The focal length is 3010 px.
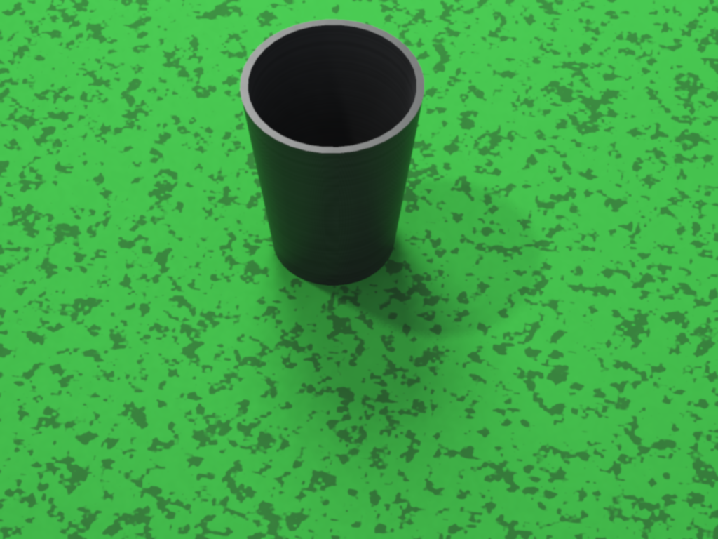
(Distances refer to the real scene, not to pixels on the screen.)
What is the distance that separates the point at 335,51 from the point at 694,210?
167 mm

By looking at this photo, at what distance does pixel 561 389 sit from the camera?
46.18 inches

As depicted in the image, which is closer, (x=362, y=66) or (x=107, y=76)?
(x=362, y=66)

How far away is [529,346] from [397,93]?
112 mm

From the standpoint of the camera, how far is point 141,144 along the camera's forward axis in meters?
1.257

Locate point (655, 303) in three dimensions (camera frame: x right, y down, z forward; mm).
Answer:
(118, 14, 1201)

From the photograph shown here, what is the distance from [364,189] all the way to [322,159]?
1.11 inches

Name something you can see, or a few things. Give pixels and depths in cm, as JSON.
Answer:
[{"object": "cup", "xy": [332, 106], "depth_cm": 120.3}]

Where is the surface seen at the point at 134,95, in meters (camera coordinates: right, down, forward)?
(-0.095, -0.074, 1.275)

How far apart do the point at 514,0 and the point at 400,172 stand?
175 millimetres

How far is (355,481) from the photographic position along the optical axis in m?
1.144

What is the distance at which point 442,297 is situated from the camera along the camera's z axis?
1.203m

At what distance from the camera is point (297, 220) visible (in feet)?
3.853

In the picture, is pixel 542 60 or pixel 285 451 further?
pixel 542 60

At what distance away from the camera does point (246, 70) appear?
3.802 ft

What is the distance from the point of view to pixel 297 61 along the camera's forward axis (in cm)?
118.3

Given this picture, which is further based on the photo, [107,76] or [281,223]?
[107,76]

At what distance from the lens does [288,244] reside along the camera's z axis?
1.194 metres
